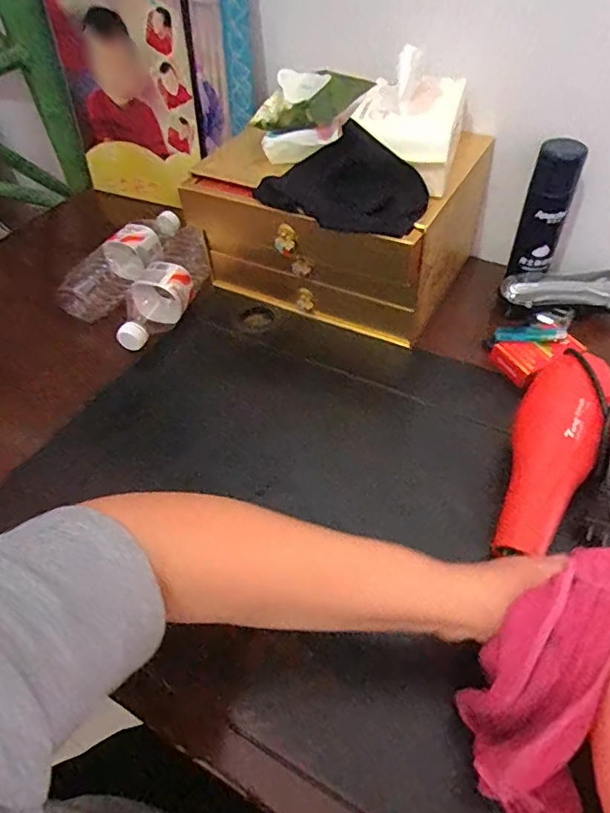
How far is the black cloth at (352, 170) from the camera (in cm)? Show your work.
Edge pixels: (254, 191), (429, 199)
True size ≈ 18.2 cm
Size in the image = √((429 - 254)² + (199 - 191)²) = 175 px
Focal length ≈ 530 px
Distance = focal length · true size / size in the image = 530 · 18.2 / 175 = 55.1 cm
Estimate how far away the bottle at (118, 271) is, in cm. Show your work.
Edge pixels: (68, 314), (171, 211)
True size ≈ 20.5 cm
Size in the image = √((171 - 68)² + (314 - 211)²) = 146 px
Distance = focal length · true size / size in the image = 530 · 20.5 / 146 = 74.4 cm
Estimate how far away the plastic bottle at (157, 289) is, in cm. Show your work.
Edge pixels: (206, 245), (118, 342)
True size ≈ 17.2 cm
Size in the image = √((206 - 118)² + (342 - 245)²) = 131 px
Distance = focal length · true size / size in the image = 530 · 17.2 / 131 = 69.6 cm
